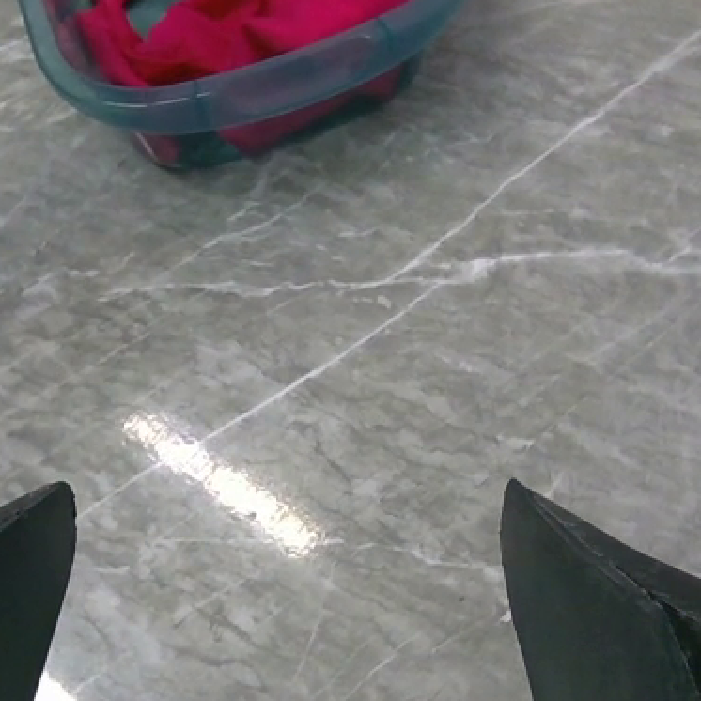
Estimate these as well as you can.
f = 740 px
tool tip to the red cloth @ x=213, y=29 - 41.7cm
